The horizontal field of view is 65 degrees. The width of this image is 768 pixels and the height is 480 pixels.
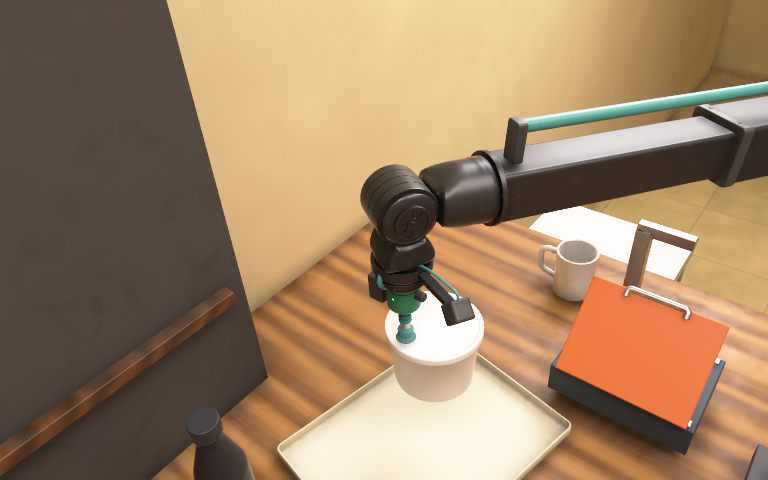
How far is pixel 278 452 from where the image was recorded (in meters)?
0.853

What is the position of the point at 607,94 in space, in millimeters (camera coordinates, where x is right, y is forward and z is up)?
(858, 2317, 558)

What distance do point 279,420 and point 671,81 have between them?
9.441 ft

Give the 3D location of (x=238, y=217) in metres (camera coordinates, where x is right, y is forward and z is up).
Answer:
(-0.243, 1.008, 0.038)

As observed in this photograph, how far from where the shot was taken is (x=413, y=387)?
76.1 centimetres

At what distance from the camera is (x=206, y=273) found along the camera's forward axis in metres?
0.804

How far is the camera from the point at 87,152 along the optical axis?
61.8 cm

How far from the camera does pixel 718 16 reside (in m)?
3.400

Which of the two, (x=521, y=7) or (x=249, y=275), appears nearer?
(x=249, y=275)

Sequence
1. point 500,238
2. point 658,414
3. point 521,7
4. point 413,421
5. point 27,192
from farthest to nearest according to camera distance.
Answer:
point 521,7, point 500,238, point 413,421, point 658,414, point 27,192

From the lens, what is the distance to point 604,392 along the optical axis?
84.2 centimetres

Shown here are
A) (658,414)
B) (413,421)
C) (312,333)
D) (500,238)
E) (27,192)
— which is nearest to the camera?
(27,192)

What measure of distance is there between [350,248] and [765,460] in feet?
2.562

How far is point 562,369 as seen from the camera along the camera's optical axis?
85.9 cm

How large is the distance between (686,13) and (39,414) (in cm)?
308.0

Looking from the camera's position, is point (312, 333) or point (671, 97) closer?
point (671, 97)

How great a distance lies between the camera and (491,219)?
25.18 inches

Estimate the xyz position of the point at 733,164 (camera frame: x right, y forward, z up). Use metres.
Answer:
(0.417, 0.720, 0.090)

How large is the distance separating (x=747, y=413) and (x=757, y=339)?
0.164 meters

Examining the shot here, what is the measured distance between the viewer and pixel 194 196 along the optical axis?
74.5cm

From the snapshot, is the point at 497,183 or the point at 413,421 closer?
the point at 497,183

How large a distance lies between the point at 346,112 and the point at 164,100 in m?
0.507

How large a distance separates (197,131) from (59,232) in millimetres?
190
